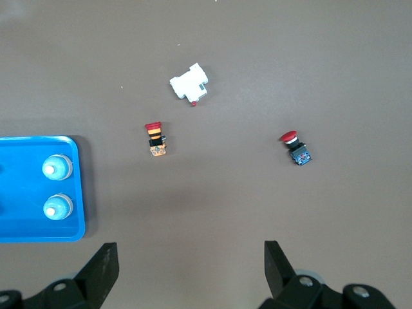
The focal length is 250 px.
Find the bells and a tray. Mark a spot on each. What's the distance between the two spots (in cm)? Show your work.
Bells: at (56, 168), depth ≈ 57.9 cm
Tray: at (38, 236), depth ≈ 62.3 cm
Difference in the image plane ≈ 18.8 cm
Depth difference = 62.3 - 57.9 = 4.4 cm
Straight-line distance = √(difference in the image plane² + depth difference²) = √(18.8² + 4.4²) = 19.3 cm
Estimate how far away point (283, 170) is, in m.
0.600
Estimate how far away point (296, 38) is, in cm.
56.0
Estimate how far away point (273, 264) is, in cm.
12.7
